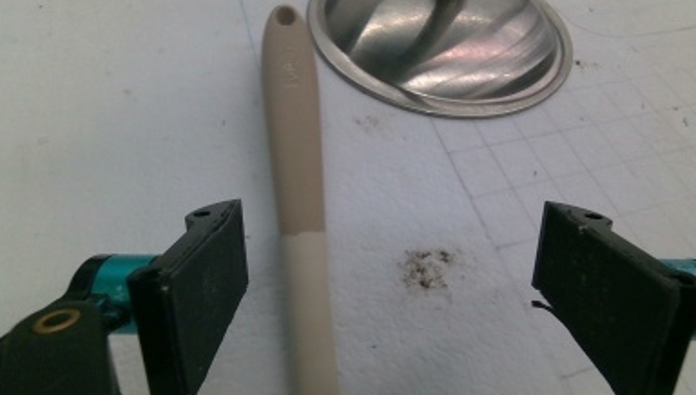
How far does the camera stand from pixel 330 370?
122mm

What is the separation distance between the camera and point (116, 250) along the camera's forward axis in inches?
5.51

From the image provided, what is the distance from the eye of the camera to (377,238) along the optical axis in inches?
5.85

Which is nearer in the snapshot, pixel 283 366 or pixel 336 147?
pixel 283 366

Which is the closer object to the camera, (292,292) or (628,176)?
(292,292)

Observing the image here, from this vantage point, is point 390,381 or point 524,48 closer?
point 390,381

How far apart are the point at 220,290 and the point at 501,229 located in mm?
113

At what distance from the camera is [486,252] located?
148mm

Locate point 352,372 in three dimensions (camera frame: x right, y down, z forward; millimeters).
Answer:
(1, 55, 123)

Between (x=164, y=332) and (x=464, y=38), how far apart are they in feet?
0.65

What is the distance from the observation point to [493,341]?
0.13 m

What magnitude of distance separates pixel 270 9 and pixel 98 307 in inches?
7.90

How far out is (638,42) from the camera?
22.8 cm

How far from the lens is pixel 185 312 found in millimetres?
68

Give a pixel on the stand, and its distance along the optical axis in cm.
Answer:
(443,48), 20.1 cm

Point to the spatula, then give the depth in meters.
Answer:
(298, 214), 0.149 meters

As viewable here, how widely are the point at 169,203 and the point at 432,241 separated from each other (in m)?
0.10

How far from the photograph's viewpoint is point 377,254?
145 millimetres

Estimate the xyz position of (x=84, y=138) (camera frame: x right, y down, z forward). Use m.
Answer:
(-0.111, -0.025, 0.166)
